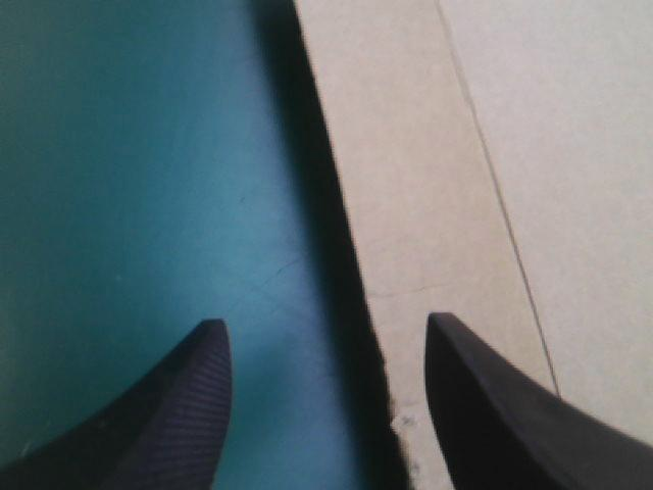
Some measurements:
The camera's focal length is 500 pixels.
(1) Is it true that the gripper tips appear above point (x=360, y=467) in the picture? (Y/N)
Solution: Y
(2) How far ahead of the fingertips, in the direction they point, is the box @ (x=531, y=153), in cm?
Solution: 15.0 centimeters
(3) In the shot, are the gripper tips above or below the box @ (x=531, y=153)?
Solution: below
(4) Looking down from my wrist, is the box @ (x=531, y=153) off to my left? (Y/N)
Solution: N
